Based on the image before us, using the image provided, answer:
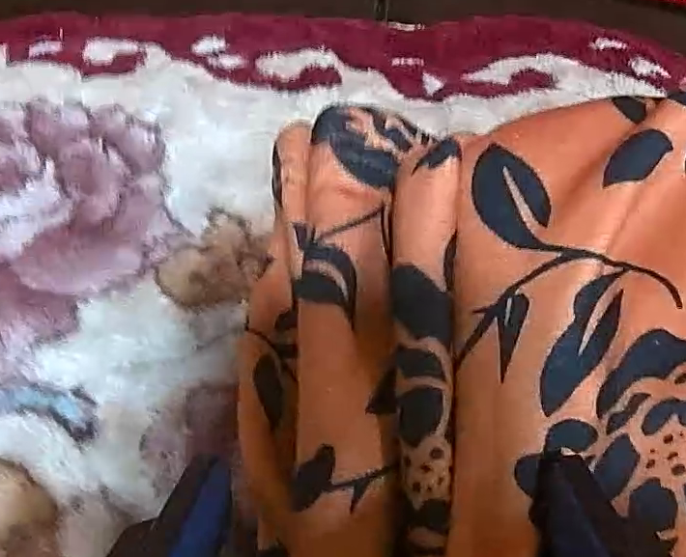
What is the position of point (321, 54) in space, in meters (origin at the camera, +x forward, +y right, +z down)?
(0.343, -0.015, -0.138)

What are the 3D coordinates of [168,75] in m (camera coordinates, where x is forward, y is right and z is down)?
(0.320, -0.103, -0.119)

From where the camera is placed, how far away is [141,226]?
0.252 meters

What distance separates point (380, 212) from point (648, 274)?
0.238 feet

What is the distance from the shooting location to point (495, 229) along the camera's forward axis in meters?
0.143

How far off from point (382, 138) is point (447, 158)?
0.026 m

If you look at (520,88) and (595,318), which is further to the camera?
(520,88)

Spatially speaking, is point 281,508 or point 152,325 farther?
point 152,325

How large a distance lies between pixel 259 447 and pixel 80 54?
0.297 metres

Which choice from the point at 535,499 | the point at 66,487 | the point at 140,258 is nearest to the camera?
the point at 535,499

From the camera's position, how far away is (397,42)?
0.354m

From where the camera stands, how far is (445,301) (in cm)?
13.7

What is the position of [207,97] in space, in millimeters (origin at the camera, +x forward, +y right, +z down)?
(309, -76, -101)

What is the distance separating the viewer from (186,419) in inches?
7.99

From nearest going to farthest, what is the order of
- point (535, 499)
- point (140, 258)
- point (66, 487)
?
point (535, 499), point (66, 487), point (140, 258)

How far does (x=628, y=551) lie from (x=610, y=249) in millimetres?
81

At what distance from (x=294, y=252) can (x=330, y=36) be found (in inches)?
9.66

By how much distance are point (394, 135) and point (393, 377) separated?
0.076 metres

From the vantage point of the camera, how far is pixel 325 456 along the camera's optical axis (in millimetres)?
129

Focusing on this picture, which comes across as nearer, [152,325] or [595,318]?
[595,318]

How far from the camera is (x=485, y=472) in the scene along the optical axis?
0.116 meters

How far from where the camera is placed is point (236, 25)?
1.166 ft

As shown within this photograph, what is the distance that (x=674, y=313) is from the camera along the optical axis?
124mm
